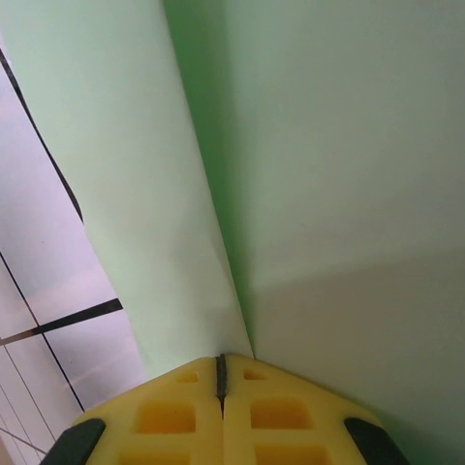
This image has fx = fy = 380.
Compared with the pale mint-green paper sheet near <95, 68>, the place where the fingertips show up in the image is lower.
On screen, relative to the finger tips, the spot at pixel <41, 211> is higher.
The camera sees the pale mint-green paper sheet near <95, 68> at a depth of 9 centimetres.
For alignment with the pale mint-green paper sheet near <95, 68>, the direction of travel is left.
